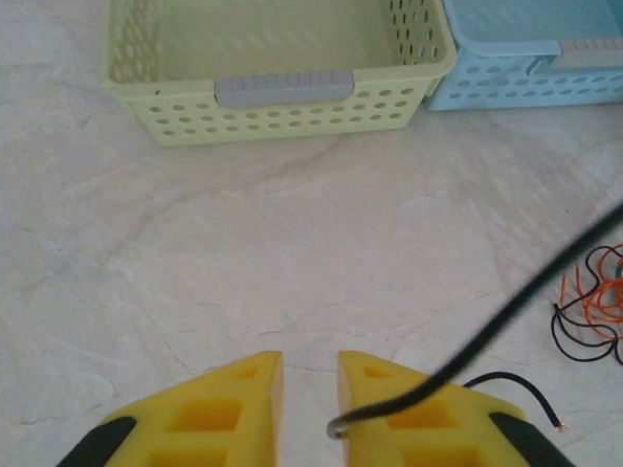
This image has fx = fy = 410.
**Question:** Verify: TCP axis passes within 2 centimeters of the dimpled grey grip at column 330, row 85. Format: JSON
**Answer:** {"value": false}

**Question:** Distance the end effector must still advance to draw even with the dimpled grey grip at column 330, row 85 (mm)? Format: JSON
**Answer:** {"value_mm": 174}

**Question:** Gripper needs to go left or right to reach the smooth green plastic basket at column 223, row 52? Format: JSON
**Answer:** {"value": "left"}

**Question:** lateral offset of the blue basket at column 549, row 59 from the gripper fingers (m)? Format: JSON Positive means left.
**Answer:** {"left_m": -0.152}

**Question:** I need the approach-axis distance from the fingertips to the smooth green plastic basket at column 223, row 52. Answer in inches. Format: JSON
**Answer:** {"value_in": 11.5}

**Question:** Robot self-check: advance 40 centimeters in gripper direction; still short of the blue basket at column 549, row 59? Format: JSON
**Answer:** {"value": false}

